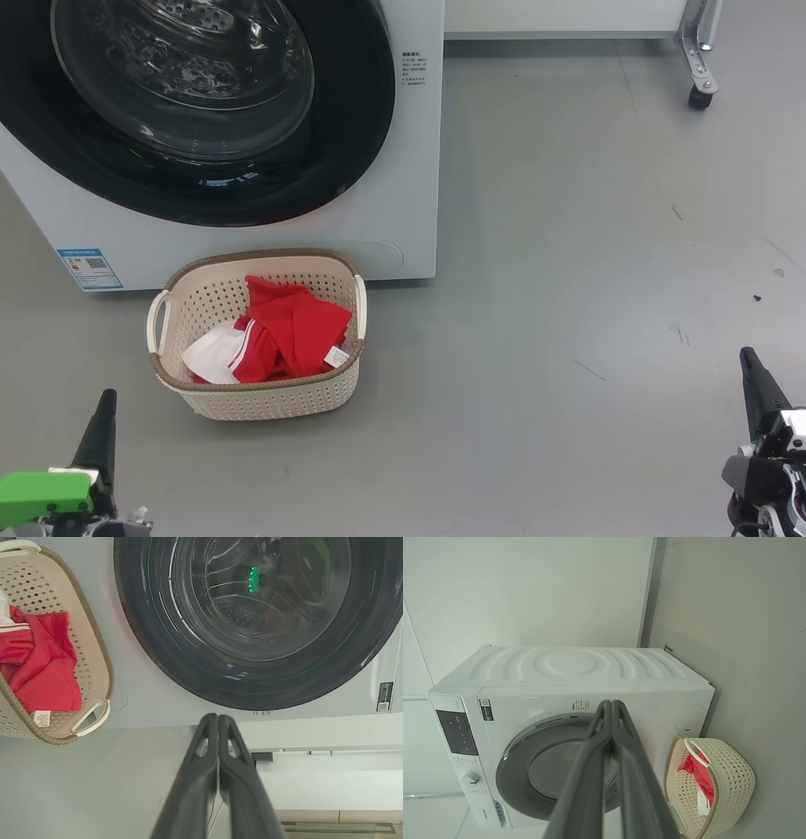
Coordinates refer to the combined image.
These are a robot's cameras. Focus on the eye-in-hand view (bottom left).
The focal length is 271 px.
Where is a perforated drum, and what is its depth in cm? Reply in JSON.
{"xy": [249, 618], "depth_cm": 49.0}
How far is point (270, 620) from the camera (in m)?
0.48
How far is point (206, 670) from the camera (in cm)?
48.7
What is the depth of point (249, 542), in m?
0.44
